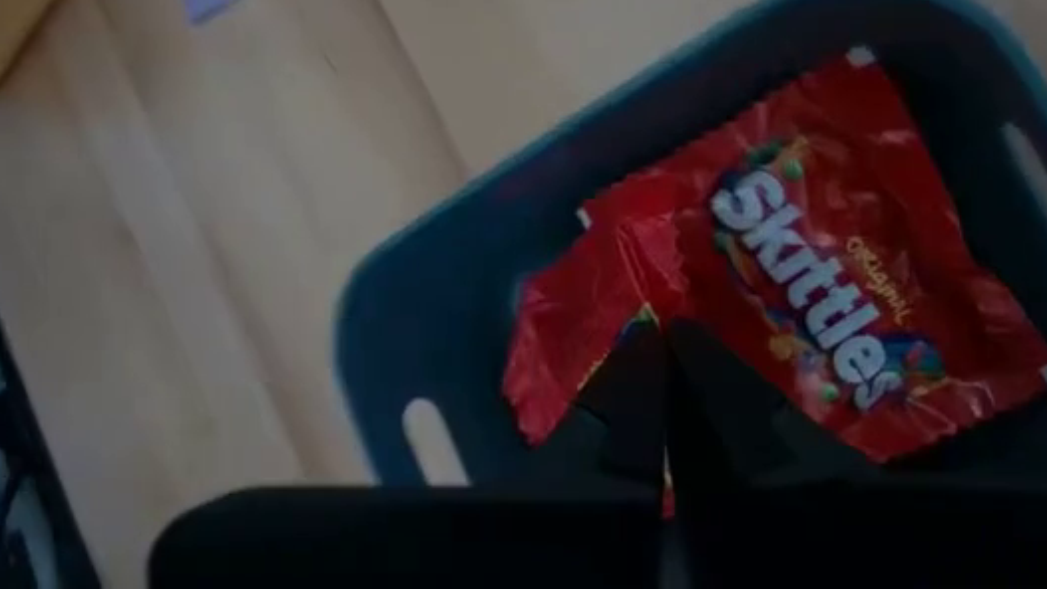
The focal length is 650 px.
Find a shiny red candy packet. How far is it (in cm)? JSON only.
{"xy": [829, 277], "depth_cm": 13.1}
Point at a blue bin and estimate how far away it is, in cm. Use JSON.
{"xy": [908, 22], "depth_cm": 10.7}
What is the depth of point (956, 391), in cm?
12.8
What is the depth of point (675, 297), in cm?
13.4
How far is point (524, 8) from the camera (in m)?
0.193
